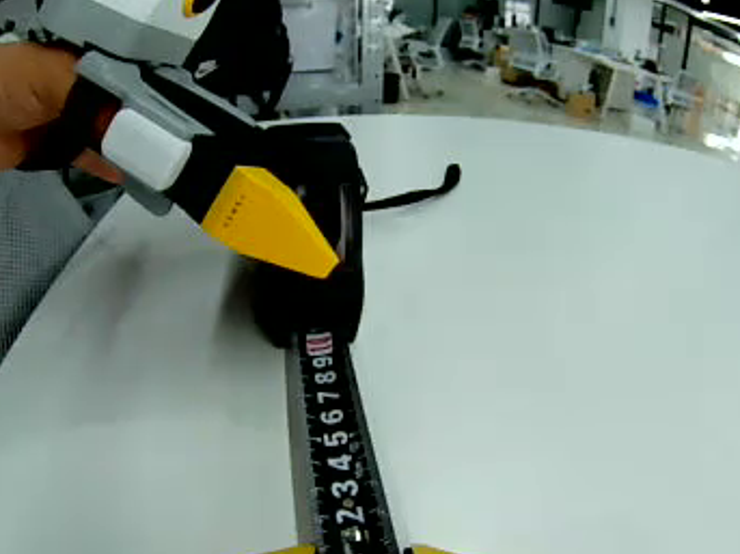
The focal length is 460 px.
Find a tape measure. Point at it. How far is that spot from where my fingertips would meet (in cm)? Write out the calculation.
Where the fingertips would meet: pixel (377, 528), depth ≈ 12.5 cm
Tape measure: pixel (350, 524), depth ≈ 11.9 cm
Forward = object depth - fingertip depth = 11.9 - 12.5 = -0.6 cm
Right of the fingertips ≈ -0.8 cm
Down from the fingertips ≈ -0.4 cm
Total distance = √(forward² + right² + down²) = √((-0.6)² + (-0.8)² + (-0.4)²) = 1.1 cm
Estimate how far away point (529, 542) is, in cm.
13.0
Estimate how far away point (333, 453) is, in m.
0.142
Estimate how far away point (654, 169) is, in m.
0.418
